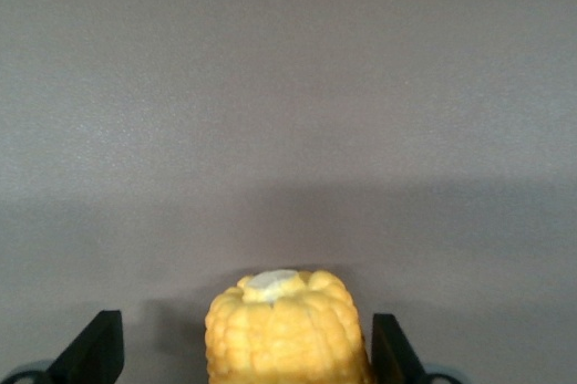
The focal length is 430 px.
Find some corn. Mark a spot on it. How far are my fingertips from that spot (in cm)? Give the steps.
Where the fingertips would meet: at (251, 323), depth: about 16.4 cm
Corn: at (285, 351), depth: about 12.5 cm
Ahead = object depth - fingertip depth = 12.5 - 16.4 = -3.9 cm
Right of the fingertips: about 1.2 cm
Down from the fingertips: about -0.6 cm
Total distance = sqrt(ahead^2 + right^2 + down^2) = sqrt((-3.9)^2 + 1.2^2 + (-0.6)^2) = 4.1 cm
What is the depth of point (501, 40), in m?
0.17
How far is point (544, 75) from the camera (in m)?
0.17
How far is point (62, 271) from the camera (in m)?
0.16
